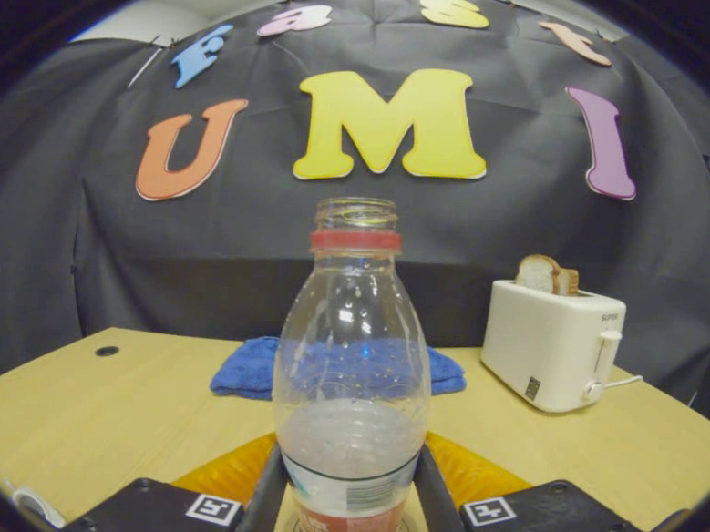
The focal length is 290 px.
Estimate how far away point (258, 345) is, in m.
0.455
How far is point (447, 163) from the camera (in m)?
0.425
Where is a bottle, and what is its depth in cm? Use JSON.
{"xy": [349, 388], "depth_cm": 9.0}
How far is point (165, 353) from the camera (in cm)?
47.1
